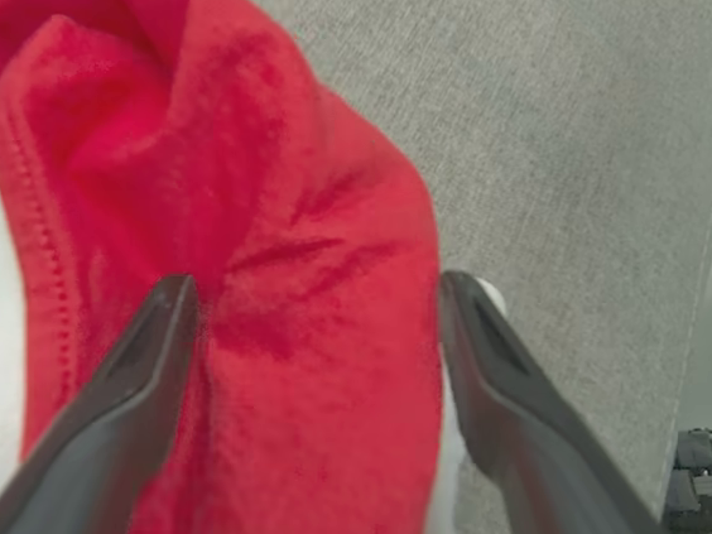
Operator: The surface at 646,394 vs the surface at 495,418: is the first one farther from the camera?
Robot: Yes.
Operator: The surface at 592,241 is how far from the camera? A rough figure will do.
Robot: Roughly 0.19 m from the viewpoint.
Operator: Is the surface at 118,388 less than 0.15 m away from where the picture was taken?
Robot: Yes.
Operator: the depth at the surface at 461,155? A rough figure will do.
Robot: Close to 0.18 m.
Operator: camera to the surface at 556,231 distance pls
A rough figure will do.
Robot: I'd estimate 0.18 m.
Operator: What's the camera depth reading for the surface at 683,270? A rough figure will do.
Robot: 0.20 m or so.
